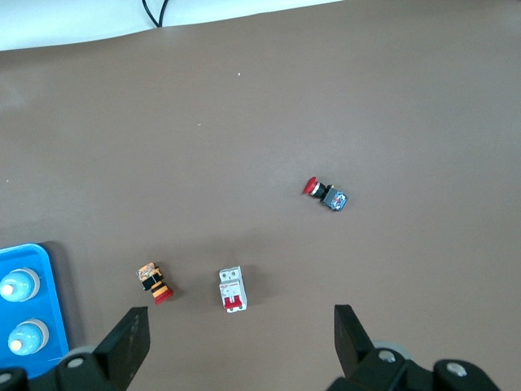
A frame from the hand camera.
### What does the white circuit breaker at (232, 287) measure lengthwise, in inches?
Approx. 3.0 in.

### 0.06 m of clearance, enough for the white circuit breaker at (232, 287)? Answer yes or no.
Yes.

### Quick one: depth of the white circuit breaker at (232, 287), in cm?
Approx. 56.8 cm.

